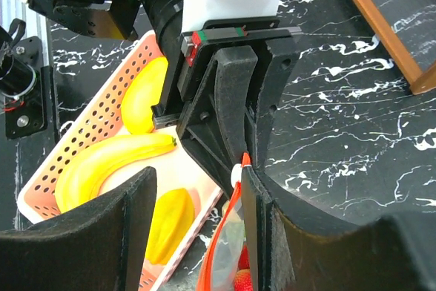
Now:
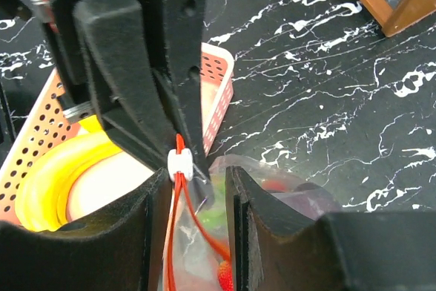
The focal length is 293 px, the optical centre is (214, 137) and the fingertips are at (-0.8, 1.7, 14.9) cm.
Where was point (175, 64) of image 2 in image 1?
[262, 101]
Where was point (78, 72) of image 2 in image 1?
[188, 92]
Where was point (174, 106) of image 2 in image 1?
[253, 132]
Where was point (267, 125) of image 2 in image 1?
[294, 154]
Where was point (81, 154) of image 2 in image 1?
[124, 152]
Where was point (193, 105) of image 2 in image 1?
[265, 134]
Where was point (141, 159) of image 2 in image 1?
[206, 168]
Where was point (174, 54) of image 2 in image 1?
[264, 94]
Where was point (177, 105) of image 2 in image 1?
[255, 131]
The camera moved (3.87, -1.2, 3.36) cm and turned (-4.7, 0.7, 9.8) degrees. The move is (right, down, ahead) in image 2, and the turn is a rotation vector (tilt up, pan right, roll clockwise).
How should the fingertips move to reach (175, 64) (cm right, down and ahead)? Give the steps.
In image 1: (262, 101)
Lens distortion: small
Without the rotation = (262, 101) rotated by (4.7, -0.7, -9.8) degrees = (250, 69)
Shift in x = 250 - 175 = 75 px
Pixels from centre = 250 - 214 = 36 px
Depth = (focal length * move right - pixels from centre * move ahead) / shift = (293 * 3.87 - 36 * 3.36) / 75 = (1133.91 - 120.96) / 75 = 1012.95 / 75 = 13.5 cm
Right of the camera = (x - centre x) * depth / focal length = (175 - 214) * 13.5 / 293 = -1.8 cm
Down from the camera = (y - centre y) * depth / focal length = (64 - 137) * 13.5 / 293 = -3.4 cm
From the fingertips = (right, down, depth) - fingertips = (-1.8, -3.4, 13.5) - (-0.8, 1.7, 14.9) = (-1.0, -5.1, -1.4) cm
Between the fingers? no
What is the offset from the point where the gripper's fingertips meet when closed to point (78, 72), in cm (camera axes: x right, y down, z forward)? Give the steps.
In image 1: (188, 92)
Lens distortion: small
Without the rotation = (188, 92) rotated by (4.7, -0.7, -9.8) degrees = (174, 73)
Shift in x = 174 - 78 = 96 px
Pixels from centre = 174 - 214 = -40 px
Depth = (focal length * move right - pixels from centre * move ahead) / shift = (293 * 3.87 - (-40) * 3.36) / 96 = (1133.91 - (-134.4)) / 96 = 1268.31 / 96 = 13.2 cm
Right of the camera: about -6.2 cm
Down from the camera: about -3.0 cm
From the fingertips = (right, down, depth) - fingertips = (-6.2, -3.0, 13.2) - (-0.8, 1.7, 14.9) = (-5.4, -4.7, -1.7) cm
Between the fingers? no
